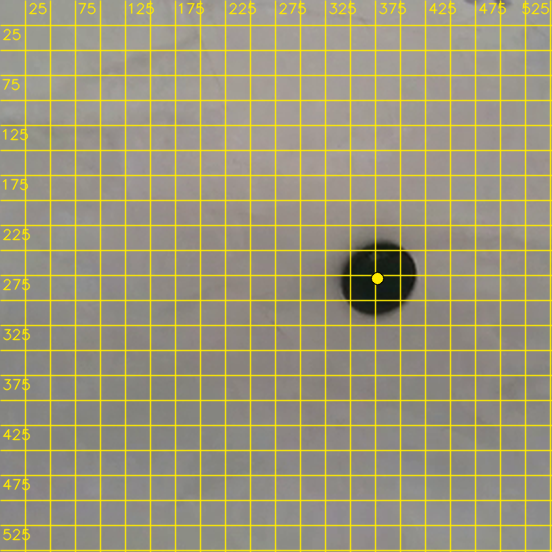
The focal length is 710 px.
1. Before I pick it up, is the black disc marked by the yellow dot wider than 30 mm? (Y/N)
Y
